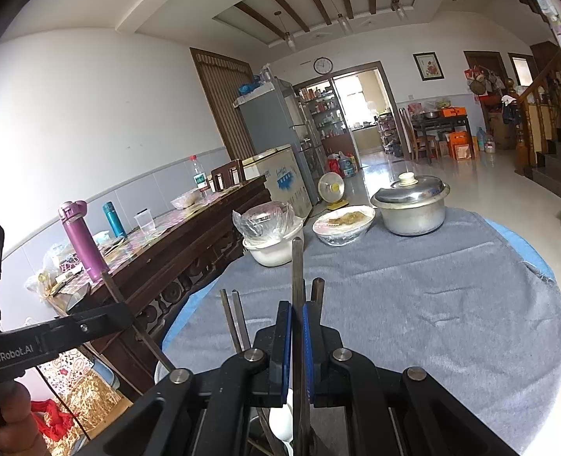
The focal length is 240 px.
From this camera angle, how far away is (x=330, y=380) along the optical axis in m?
0.066

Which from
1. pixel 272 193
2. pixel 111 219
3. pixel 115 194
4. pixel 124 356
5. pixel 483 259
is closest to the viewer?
pixel 483 259

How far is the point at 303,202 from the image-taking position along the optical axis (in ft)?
8.831

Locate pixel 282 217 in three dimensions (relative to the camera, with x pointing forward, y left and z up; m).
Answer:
(0.625, -0.005, 0.026)

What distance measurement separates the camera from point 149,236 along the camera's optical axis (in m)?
0.705

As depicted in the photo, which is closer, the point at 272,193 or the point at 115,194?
the point at 115,194

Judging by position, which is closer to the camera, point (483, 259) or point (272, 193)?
point (483, 259)

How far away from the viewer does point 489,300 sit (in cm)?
26.2

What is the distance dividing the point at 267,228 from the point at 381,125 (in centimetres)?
471.4

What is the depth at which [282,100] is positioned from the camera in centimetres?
275.3

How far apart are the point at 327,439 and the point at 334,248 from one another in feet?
1.592

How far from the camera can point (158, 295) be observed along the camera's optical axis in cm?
54.7

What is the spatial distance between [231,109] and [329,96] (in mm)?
2309

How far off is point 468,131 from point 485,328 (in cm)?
417.1

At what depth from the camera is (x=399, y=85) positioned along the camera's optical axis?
3.513 m

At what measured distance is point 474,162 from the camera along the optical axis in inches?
106.75

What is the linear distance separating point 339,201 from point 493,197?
5.840 ft

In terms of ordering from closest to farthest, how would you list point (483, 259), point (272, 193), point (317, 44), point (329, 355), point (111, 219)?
point (329, 355), point (483, 259), point (111, 219), point (272, 193), point (317, 44)

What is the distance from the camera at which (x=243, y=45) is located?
2951 millimetres

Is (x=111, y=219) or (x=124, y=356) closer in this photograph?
(x=124, y=356)

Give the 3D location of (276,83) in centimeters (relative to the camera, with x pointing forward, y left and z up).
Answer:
(267.7, 7.7, 186.2)

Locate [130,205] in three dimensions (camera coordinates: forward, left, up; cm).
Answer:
(146.1, 106.7, 17.7)

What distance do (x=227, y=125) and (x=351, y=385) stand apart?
10.030ft
